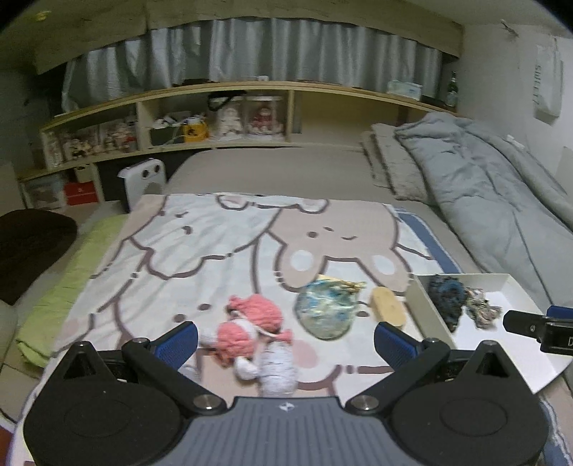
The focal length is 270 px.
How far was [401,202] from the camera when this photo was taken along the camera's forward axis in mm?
818

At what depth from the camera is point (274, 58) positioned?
1.088 m

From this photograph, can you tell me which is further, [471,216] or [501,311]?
[471,216]

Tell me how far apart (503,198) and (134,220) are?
103.8cm

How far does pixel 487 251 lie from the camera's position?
1.761ft

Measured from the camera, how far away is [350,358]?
34.9 centimetres

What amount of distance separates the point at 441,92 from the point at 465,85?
175mm

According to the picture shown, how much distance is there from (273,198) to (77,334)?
0.557m

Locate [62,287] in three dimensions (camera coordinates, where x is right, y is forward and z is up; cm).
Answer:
(-62.4, 54.7, -7.2)

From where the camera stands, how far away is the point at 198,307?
0.397m

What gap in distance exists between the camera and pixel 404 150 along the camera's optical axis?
853 mm

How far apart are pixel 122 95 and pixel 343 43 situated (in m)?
1.265

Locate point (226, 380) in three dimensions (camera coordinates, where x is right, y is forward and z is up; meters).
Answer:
(-0.075, 0.304, -0.147)

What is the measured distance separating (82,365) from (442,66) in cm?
190.4

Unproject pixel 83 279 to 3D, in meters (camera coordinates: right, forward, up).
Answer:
(-0.559, 0.580, -0.048)

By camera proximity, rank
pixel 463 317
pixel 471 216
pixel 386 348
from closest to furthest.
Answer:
pixel 386 348 < pixel 463 317 < pixel 471 216

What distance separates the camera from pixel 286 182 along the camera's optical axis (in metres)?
0.831

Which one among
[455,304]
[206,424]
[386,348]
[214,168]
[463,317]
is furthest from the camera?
[214,168]

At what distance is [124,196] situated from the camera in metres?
0.974

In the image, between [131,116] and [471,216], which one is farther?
[131,116]

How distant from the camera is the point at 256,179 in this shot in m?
0.829

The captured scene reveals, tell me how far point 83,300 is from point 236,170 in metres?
0.675
